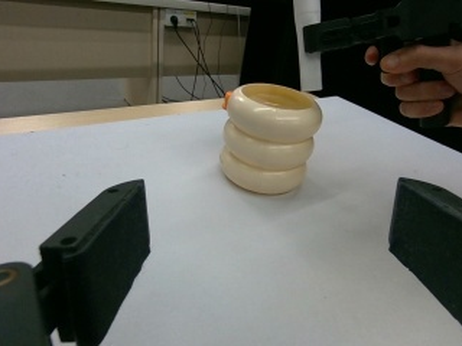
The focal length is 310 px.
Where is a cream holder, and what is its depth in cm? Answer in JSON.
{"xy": [272, 126], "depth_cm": 29.9}
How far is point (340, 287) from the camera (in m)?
0.258
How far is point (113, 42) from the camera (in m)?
1.527
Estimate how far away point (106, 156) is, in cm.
36.8
